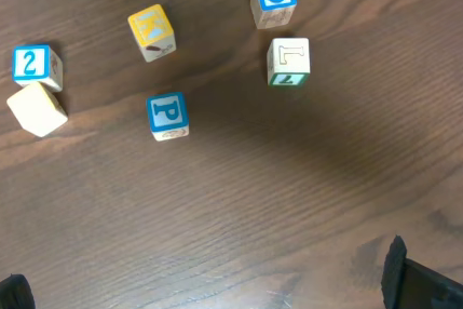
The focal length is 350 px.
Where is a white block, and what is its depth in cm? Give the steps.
Pixel: (35, 105)
Endpoints: (23, 90), (51, 131)
Size in pixels = sqrt((51 - 23)**2 + (131 - 90)**2) = 50 px
Physical size ~ 3.9 cm
Depth = focal length * physical size / size in pixels = 350 * 3.9 / 50 = 27.3 cm
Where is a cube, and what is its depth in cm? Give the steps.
Pixel: (168, 119)
Endpoints: (149, 120), (186, 113)
Size in pixels = sqrt((186 - 149)**2 + (120 - 113)**2) = 38 px
Physical size ~ 3.0 cm
Depth = focal length * physical size / size in pixels = 350 * 3.0 / 38 = 27.6 cm
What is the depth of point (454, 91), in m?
0.319
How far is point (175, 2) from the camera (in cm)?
32.9
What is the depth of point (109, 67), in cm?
32.0
